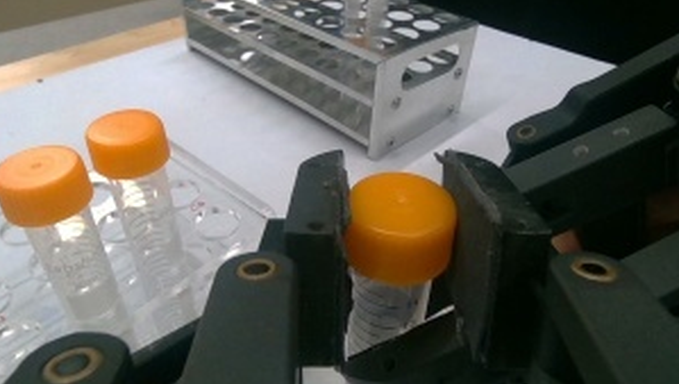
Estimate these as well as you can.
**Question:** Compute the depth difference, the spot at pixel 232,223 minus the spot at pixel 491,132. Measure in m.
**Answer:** -0.183 meters

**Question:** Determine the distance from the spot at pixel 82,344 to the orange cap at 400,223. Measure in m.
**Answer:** 0.056 meters

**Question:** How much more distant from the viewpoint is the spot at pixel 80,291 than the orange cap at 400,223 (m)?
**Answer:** 0.048 meters

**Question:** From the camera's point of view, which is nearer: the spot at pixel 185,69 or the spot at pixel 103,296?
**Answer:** the spot at pixel 103,296

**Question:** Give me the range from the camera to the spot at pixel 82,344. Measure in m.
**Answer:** 0.061 meters

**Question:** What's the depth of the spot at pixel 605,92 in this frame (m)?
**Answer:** 0.126 meters

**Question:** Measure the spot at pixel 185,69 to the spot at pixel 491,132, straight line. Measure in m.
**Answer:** 0.267 meters

